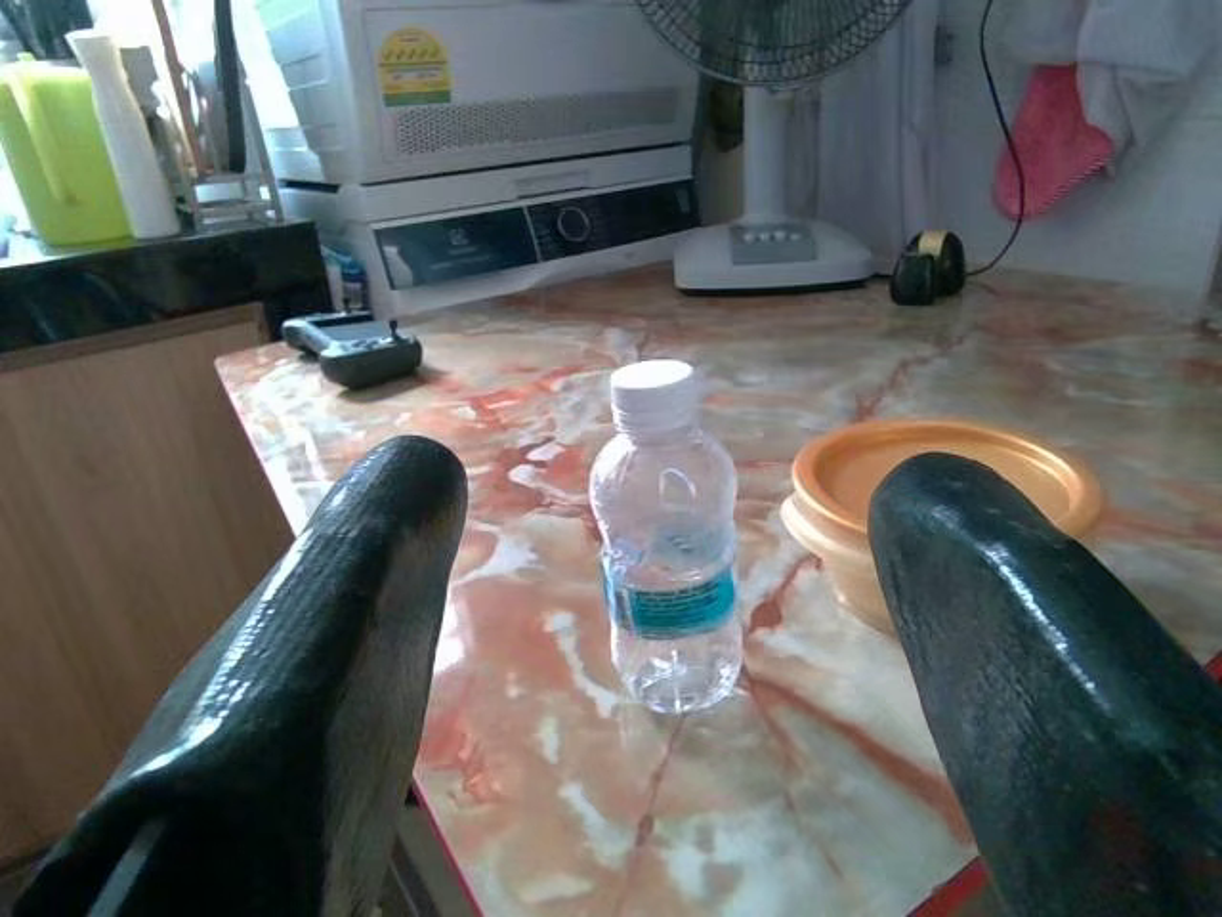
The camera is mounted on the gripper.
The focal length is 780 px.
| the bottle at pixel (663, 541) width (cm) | 5 |
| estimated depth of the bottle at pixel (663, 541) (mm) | 272 |
